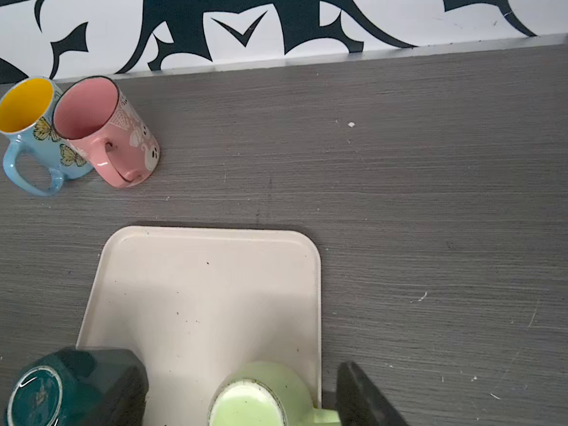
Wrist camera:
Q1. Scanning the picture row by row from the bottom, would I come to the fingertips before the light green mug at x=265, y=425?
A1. no

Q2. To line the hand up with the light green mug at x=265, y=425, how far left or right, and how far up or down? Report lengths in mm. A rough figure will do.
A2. right: 20; down: 146

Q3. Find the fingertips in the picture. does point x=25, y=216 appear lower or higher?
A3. higher

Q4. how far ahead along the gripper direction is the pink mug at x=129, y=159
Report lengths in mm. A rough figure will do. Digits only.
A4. 326

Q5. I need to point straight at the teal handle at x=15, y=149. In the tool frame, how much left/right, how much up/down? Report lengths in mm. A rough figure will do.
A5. left: 267; down: 50

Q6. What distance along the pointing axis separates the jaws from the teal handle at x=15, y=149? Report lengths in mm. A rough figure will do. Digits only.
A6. 318

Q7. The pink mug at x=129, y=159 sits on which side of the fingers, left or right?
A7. left

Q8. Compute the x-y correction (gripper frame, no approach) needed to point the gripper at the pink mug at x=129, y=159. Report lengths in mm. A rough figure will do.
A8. left: 135; down: 66

